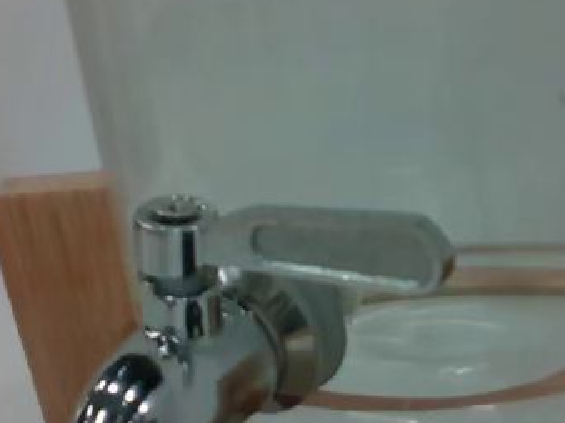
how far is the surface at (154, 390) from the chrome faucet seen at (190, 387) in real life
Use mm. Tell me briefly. Between the chrome faucet seen at (190, 387) and the surface at (154, 390), the distance is 6 mm.
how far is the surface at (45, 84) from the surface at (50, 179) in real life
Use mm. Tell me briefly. Between the surface at (50, 179) and the surface at (45, 84), the distance is 387 mm.
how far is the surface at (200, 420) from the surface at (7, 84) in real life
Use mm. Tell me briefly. Between the surface at (7, 84) and the surface at (200, 420), the distance is 531 mm.
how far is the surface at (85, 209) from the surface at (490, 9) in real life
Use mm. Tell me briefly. Between the surface at (490, 9) and the surface at (85, 209), the distance is 116 mm.
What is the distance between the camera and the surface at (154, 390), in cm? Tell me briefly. From where the picture was taken, the surface at (154, 390) is about 17.1 cm away.
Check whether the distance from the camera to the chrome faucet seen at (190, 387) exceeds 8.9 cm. Yes
